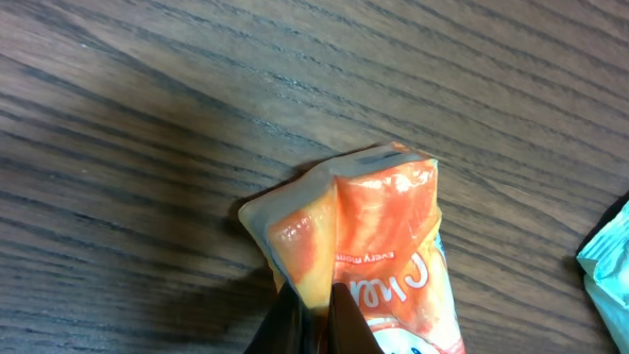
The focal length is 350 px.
| point (x=5, y=31) observed depth | 8.0 centimetres |
| depth reading for point (x=405, y=129) | 11.4 centimetres |
| point (x=137, y=85) distance from viewpoint | 8.9 centimetres |
